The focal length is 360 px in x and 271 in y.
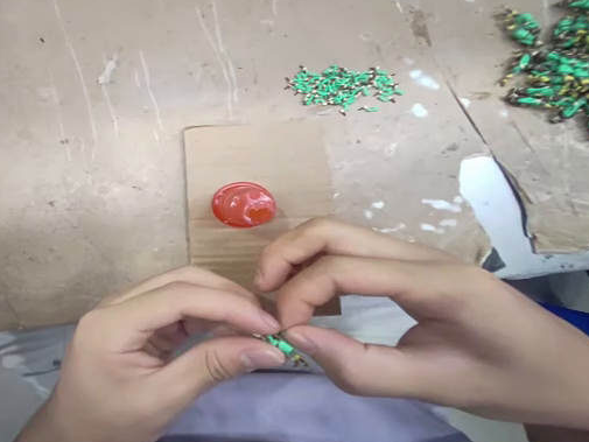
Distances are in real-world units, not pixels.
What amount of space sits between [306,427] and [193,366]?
20.1 centimetres

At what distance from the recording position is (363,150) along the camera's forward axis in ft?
0.853

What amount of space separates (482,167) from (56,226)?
275mm

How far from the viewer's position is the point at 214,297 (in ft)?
0.497

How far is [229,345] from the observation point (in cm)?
16.2

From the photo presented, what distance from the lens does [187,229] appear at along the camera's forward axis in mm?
230

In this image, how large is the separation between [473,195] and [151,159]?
20.3 cm

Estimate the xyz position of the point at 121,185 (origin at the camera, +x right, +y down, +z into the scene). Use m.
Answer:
(-0.107, -0.029, 0.217)

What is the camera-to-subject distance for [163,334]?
184 millimetres

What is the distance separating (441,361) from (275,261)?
0.232 feet

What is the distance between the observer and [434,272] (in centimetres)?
16.2

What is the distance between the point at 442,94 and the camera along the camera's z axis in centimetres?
26.9

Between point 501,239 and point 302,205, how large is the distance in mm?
124

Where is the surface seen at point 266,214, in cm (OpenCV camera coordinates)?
(-1.5, -0.4, 20.8)

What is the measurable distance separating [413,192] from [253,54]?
0.155 meters

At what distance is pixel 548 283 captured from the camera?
127.3 cm

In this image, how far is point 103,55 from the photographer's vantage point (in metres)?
0.204

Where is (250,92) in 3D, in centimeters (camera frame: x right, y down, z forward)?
(-2.6, -10.9, 23.5)
